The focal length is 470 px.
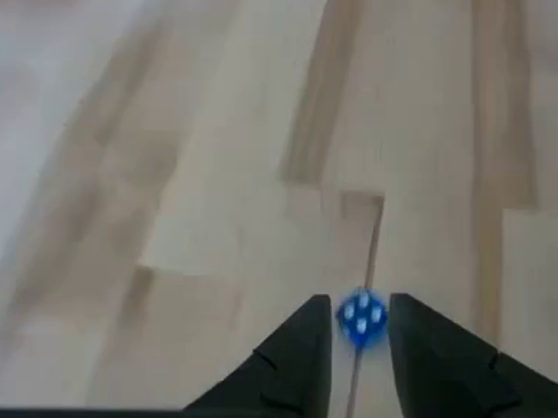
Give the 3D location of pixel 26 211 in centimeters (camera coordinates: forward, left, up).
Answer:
(20.1, 10.3, -0.1)

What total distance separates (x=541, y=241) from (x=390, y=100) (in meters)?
0.09

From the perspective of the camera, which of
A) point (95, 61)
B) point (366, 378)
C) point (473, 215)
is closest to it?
point (366, 378)

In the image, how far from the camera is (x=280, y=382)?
64mm

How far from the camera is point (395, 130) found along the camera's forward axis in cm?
19.3

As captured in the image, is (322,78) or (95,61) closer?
(322,78)

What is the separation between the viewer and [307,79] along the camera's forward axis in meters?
0.22

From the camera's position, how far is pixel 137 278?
176 millimetres

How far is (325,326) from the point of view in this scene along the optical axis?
8.6cm

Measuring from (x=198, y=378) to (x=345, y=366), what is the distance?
48 mm

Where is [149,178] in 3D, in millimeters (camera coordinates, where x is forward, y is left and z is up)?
(200, 53, 13)

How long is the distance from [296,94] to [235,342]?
0.11 meters

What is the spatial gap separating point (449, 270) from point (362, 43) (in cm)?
12.1

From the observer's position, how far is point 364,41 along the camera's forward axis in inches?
8.81

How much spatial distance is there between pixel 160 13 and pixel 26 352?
179mm

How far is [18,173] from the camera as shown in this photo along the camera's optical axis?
21.2cm

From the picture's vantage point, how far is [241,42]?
236 mm

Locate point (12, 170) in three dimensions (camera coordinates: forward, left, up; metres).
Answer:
(0.214, 0.116, 0.016)

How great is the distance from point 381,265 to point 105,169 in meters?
0.12

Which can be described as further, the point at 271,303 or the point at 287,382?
the point at 271,303

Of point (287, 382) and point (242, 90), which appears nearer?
point (287, 382)

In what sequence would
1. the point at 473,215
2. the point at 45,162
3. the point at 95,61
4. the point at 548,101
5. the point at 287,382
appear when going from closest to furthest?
the point at 287,382 → the point at 473,215 → the point at 548,101 → the point at 45,162 → the point at 95,61

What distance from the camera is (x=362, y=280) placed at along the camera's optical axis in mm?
161
